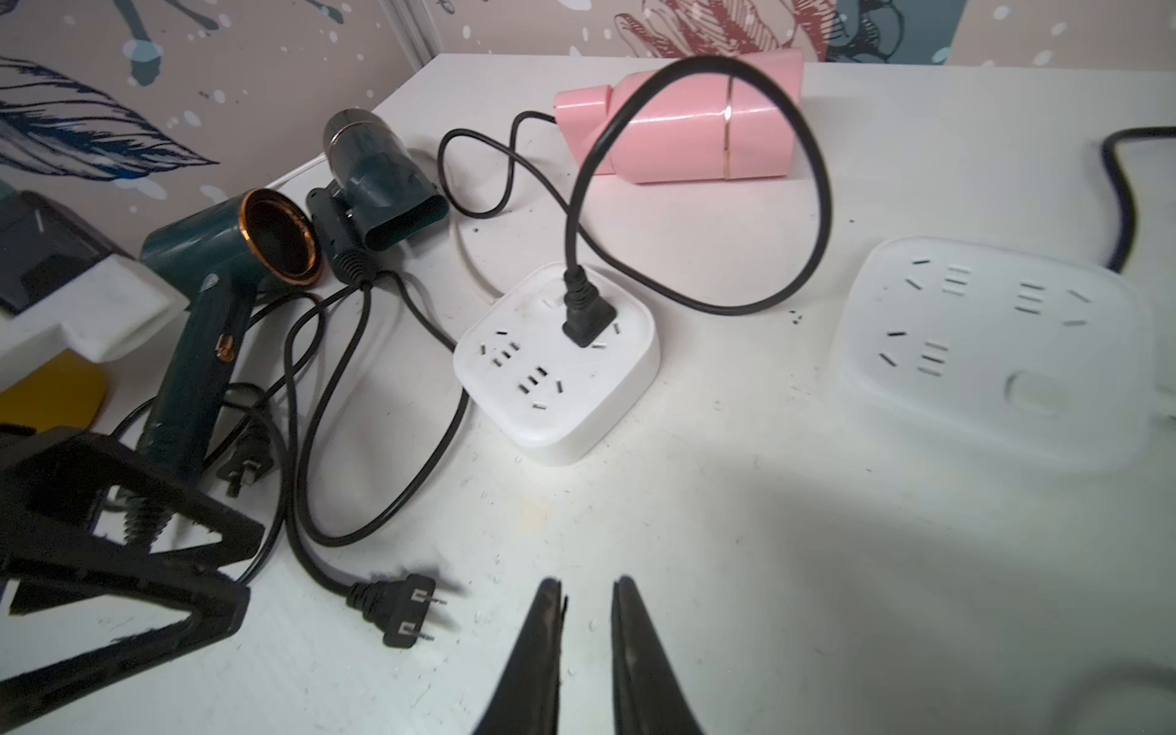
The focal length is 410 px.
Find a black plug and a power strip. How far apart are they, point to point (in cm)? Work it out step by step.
Black plug: at (394, 603), depth ≈ 18.8 cm
Power strip: at (553, 391), depth ≈ 20.6 cm
Offset across the image ≈ 11.4 cm
Depth offset = 20.6 - 18.8 = 1.8 cm
Straight-line distance = √(offset across the image² + depth offset²) = √(11.4² + 1.8²) = 11.5 cm
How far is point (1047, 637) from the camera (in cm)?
14.0
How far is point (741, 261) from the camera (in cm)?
25.7
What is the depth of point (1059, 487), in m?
0.155
